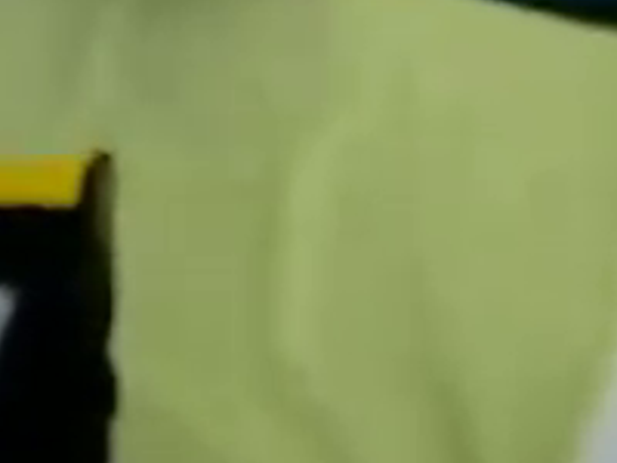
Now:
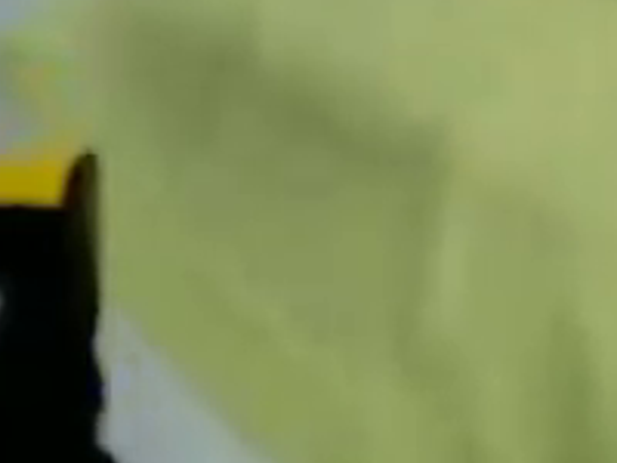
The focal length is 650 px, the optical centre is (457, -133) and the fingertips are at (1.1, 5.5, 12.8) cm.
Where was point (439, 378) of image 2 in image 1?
[315, 409]
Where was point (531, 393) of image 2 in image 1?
[414, 419]
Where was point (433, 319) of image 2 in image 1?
[300, 347]
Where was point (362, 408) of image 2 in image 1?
[239, 446]
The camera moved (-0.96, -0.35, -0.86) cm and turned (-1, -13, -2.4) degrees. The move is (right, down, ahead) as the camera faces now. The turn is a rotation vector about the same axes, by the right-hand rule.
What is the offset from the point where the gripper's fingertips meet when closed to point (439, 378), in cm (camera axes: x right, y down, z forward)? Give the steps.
In image 1: (315, 409)
Lens distortion: too large to triangulate
Depth ≈ 14.6 cm
Right of the camera ≈ -0.5 cm
Down from the camera ≈ 14.8 cm
From the fingertips = (right, down, depth) − fingertips = (-0.5, 14.8, 14.6) − (1.1, 5.5, 12.8) = (-1.6, 9.3, 1.8) cm
Between the fingers? no
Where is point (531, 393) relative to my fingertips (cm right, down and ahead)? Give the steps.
In image 1: (414, 419)
Lens distortion: too large to triangulate
Depth ≈ 13.8 cm
Right of the camera ≈ 2.1 cm
Down from the camera ≈ 14.8 cm
From the fingertips = (right, down, depth) − fingertips = (2.1, 14.8, 13.8) − (1.1, 5.5, 12.8) = (1.0, 9.3, 1.0) cm
Between the fingers? no
